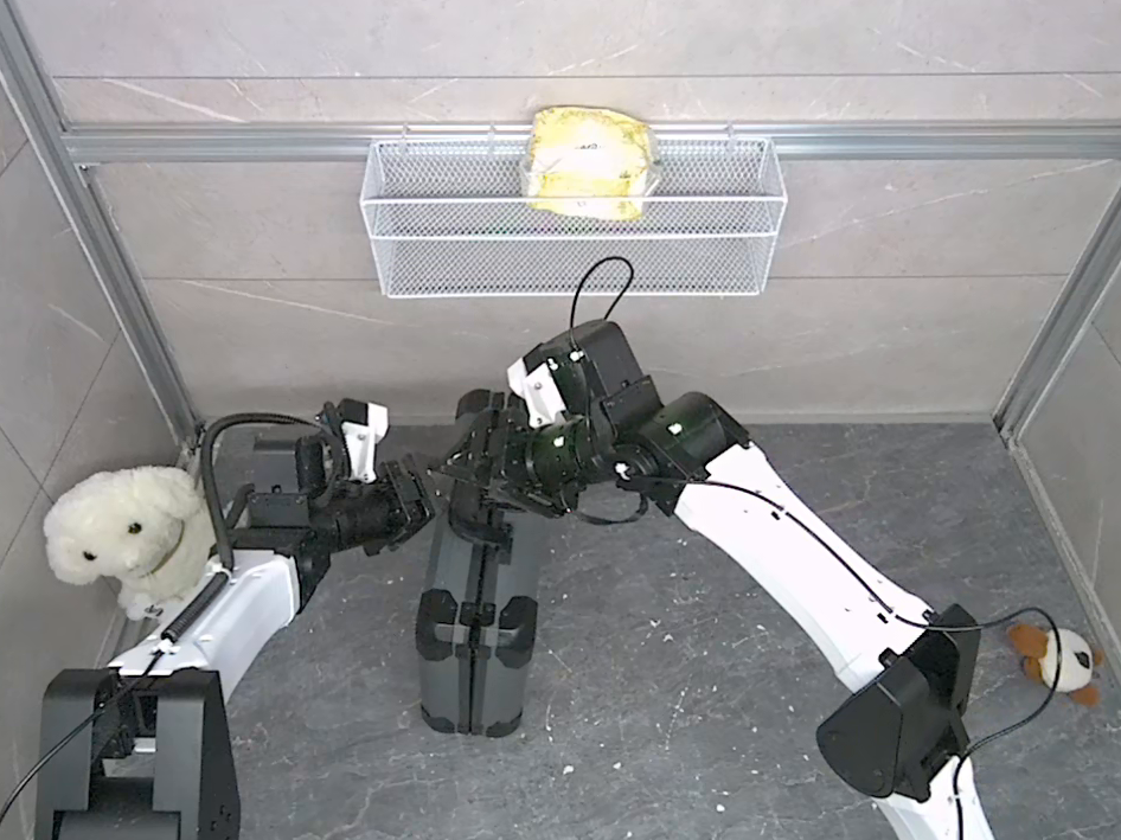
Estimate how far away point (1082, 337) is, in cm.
112.5
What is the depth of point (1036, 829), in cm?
87.2
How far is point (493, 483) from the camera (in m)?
0.73
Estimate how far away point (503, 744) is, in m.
0.93
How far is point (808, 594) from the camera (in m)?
0.58
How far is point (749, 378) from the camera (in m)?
1.21
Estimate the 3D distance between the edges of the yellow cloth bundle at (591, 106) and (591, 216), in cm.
10.6
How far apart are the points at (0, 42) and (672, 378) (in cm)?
84.1
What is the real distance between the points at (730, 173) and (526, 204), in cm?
23.0
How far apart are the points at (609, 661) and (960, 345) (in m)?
0.65
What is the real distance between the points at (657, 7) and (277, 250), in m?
0.52
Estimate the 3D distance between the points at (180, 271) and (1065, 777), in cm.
117.2
